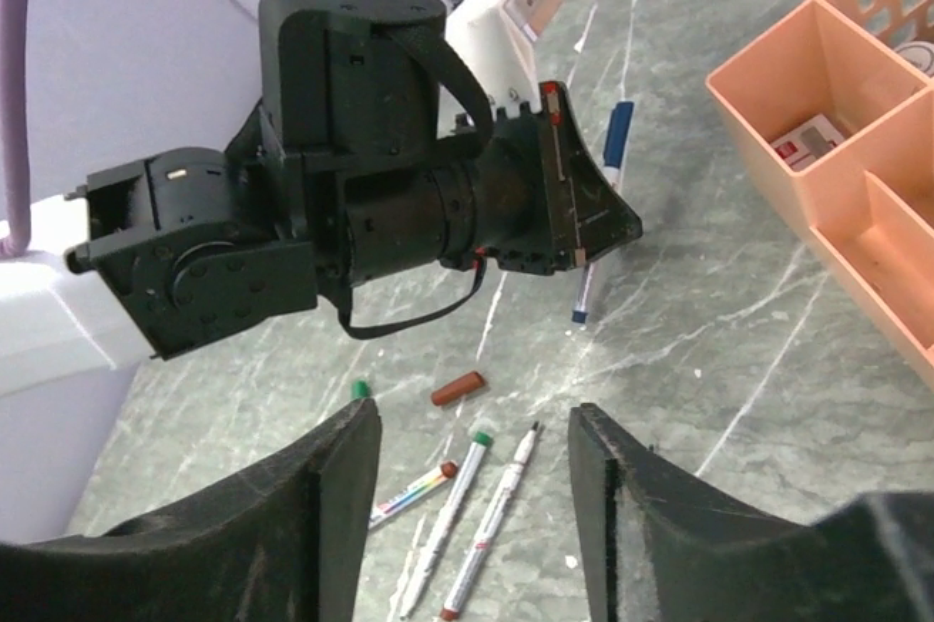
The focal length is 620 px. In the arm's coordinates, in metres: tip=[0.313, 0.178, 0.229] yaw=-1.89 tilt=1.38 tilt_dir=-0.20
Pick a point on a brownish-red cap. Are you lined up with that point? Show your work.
Brownish-red cap: at (457, 389)
Where the gripper would land, going straight down: (722, 541)
Error right in the picture ≈ -0.165 m
Error up in the picture ≈ 0.117 m
Picture right, in the arm's axes = (cos(yaw), sin(yaw)) = (cos(-1.89), sin(-1.89)) = (-0.314, -0.949)
Picture up, in the arm's axes = (-sin(yaw), cos(yaw)) = (0.949, -0.314)
Move = error right × picture right + error up × picture up = -0.165 × (-0.314, -0.949) + 0.117 × (0.949, -0.314) = (0.163, 0.120) m
New position = tip + move = (0.313, 0.178) + (0.163, 0.120) = (0.476, 0.298) m
Distance to move = √(0.163² + 0.120²) = 0.202 m
Lined up (within 0.02 m)? 0.202 ≥ 0.02, so no
